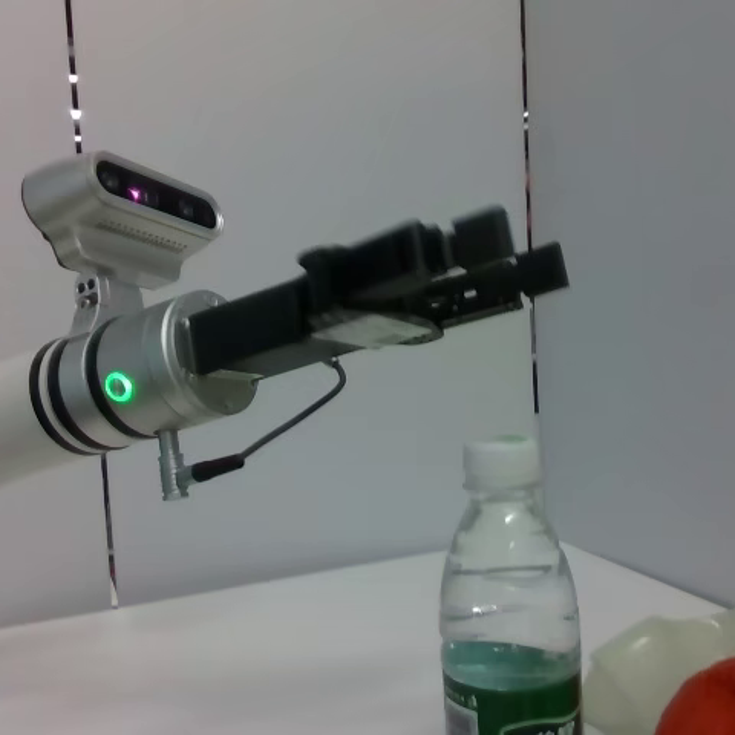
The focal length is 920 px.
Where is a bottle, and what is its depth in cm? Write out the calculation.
Location: (510, 616)
Edges: (442, 587), (574, 585)
Size in pixels = √((574 − 442)² + (587 − 585)²) = 132 px
Real size ≈ 5.6 cm
Depth = focal length × real size / size in pixels = 920 × 5.6 / 132 = 39.0 cm
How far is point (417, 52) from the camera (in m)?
0.854
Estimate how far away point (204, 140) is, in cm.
78.9
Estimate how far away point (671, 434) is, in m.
0.744
